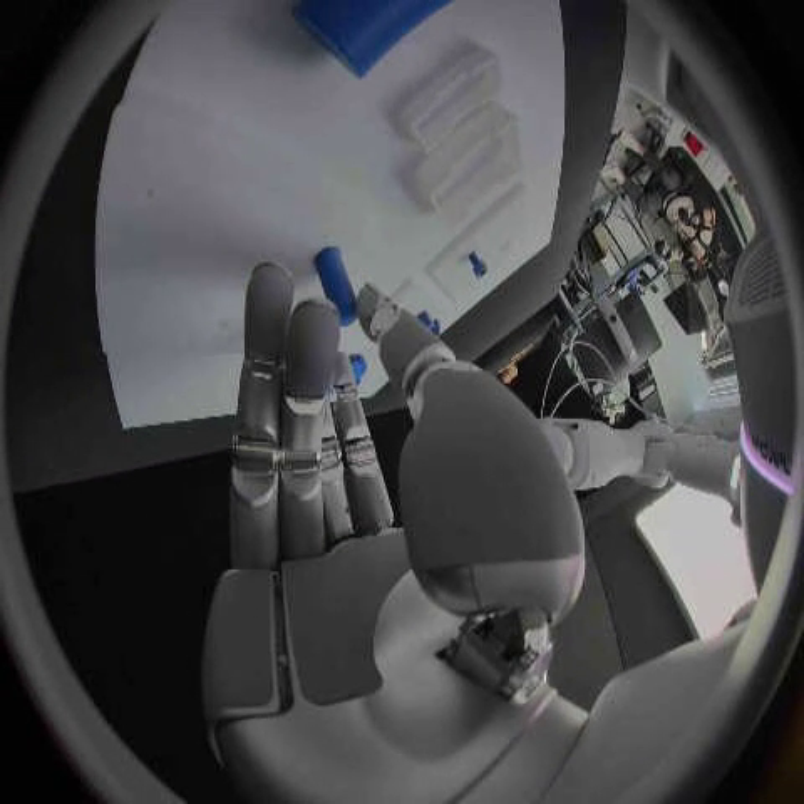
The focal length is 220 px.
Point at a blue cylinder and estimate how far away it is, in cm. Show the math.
Location: (330, 267)
Opposite edges: (324, 248), (349, 323)
Apparent size = √((349 - 324)² + (323 - 248)²) = 79 px
Physical size ≈ 4.3 cm
Distance from the camera = focal length × physical size / apparent size = 220 × 4.3 / 79 = 12.0 cm
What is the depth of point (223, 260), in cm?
8.8
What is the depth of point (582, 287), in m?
1.331
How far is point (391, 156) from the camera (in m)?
0.094
